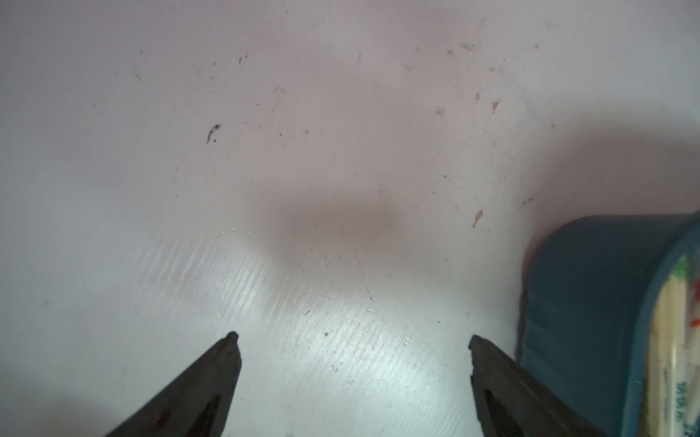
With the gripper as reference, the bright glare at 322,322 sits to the left.
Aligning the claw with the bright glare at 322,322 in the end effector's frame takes 1.6cm to the left and 2.7cm down.
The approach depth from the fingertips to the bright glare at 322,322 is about 3.7cm.
